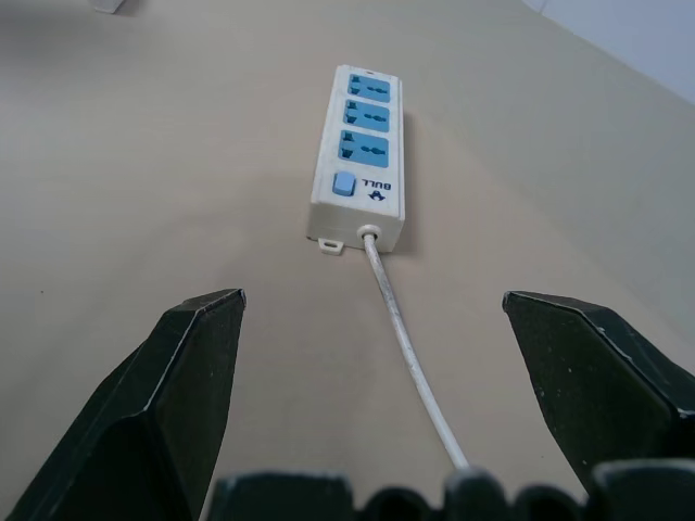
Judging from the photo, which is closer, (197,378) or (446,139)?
(197,378)

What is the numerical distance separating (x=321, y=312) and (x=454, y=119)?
0.900ft

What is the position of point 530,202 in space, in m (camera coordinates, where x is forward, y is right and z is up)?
(0.364, 0.160, 0.049)

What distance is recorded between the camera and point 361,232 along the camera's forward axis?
0.264 metres

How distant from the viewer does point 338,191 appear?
10.05 inches

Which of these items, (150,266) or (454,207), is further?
(454,207)

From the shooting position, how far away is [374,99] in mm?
334

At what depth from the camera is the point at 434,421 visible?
21.1cm

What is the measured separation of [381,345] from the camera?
0.237 m

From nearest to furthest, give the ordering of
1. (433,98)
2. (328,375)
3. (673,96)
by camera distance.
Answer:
(328,375), (433,98), (673,96)

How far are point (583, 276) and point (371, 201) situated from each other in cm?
17.7

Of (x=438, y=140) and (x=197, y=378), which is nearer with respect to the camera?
(x=197, y=378)

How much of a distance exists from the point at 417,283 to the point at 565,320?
19.5cm

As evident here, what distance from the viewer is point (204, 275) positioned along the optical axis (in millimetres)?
245

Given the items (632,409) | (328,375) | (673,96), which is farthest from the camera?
(673,96)

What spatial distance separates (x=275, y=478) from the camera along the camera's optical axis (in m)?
0.048

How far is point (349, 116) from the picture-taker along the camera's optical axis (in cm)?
31.4

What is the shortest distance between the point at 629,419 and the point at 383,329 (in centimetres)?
18.4

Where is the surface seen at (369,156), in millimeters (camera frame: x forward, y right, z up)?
(286, 18, 69)

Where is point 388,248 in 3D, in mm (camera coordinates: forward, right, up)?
(273, 29, 8)

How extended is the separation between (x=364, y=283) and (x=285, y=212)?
2.96 inches

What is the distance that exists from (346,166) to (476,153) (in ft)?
0.562

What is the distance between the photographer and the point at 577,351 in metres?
0.075
